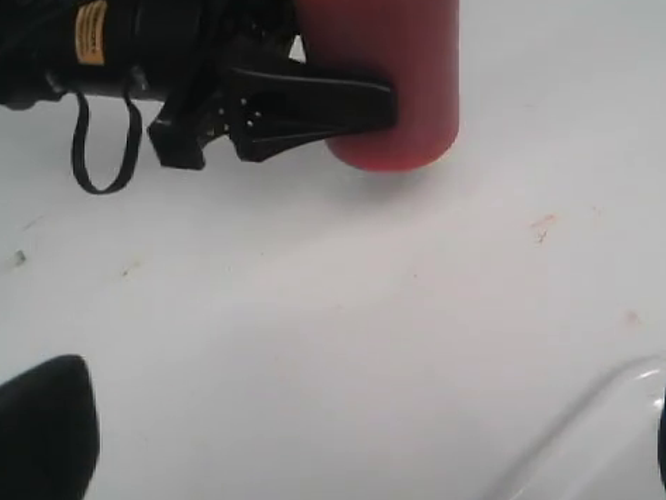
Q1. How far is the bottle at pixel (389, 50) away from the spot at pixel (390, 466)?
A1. About 6.7 inches.

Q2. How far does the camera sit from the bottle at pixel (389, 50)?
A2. About 11.3 inches.

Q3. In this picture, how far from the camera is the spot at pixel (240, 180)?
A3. About 19.0 inches.

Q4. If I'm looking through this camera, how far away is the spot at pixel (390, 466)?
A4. About 11.1 inches.

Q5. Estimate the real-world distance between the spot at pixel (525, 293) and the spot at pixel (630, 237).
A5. About 2.2 inches.

